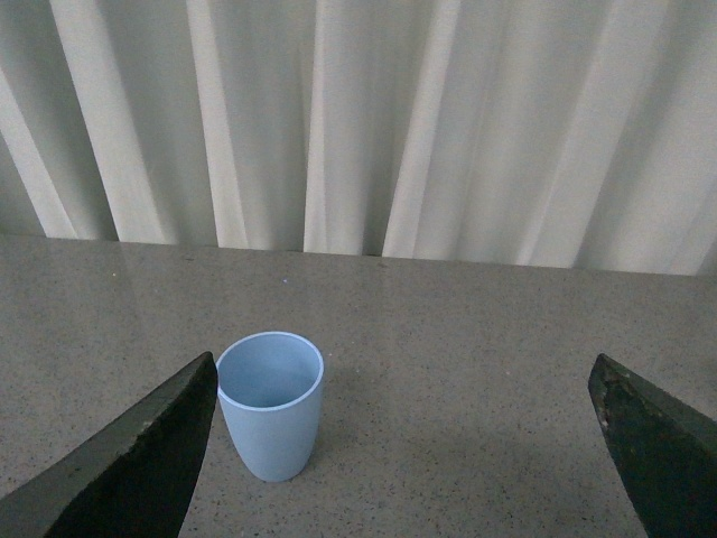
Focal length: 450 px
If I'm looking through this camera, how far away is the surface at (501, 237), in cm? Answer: Around 66.2 centimetres.
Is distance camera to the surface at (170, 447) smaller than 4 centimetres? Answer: no
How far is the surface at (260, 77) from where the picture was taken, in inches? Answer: I'd say 21.5 inches.
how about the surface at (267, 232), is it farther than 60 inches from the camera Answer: no
